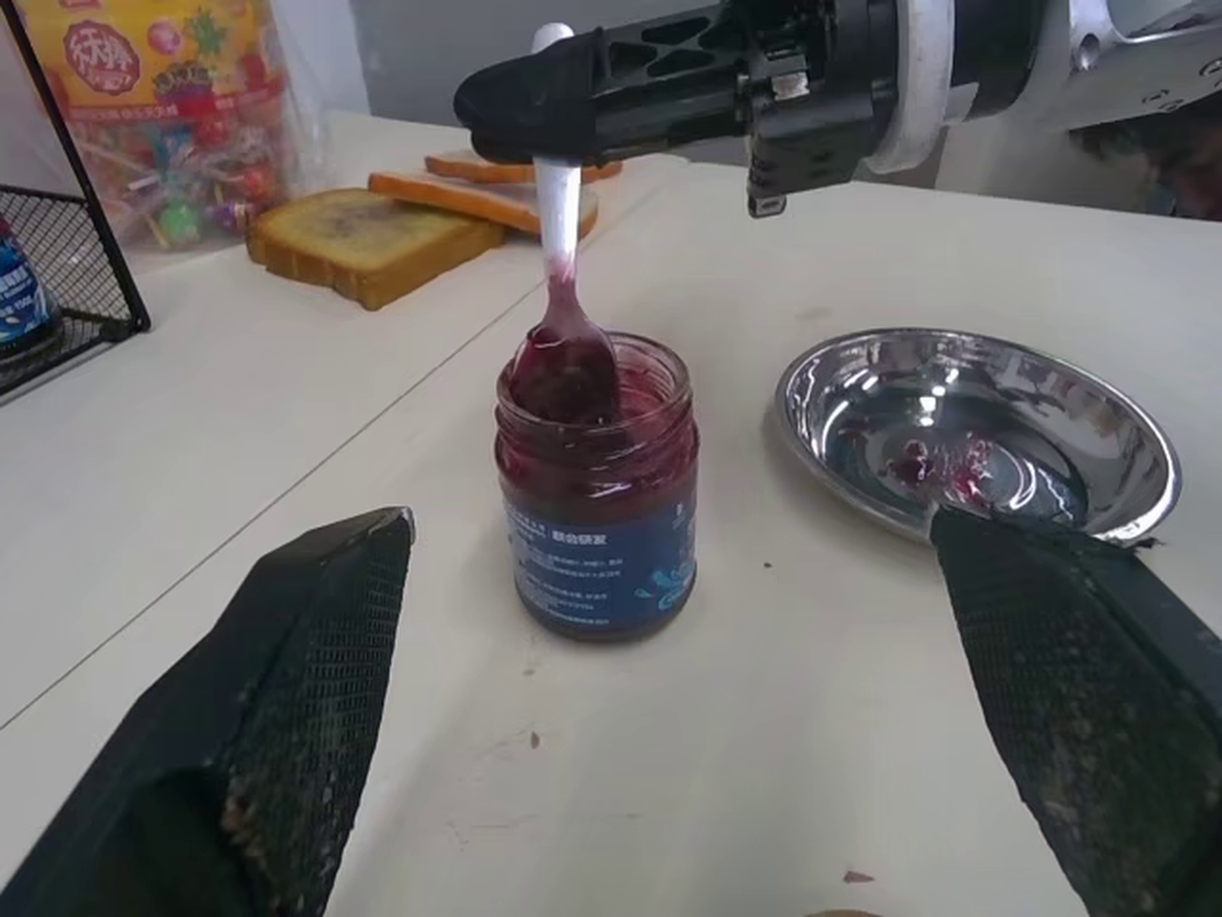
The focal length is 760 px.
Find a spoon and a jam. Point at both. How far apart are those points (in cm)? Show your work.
Spoon: at (562, 377), depth ≈ 19.8 cm
Jam: at (600, 495), depth ≈ 19.6 cm
Difference across the image ≈ 3.2 cm
Depth difference = 19.8 - 19.6 = 0.2 cm
Distance = √(difference across the image² + depth difference²) = √(3.2² + 0.2²) = 3.2 cm
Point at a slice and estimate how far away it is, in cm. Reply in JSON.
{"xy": [358, 243], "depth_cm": 44.3}
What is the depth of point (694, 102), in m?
0.183
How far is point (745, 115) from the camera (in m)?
0.184
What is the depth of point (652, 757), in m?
0.202
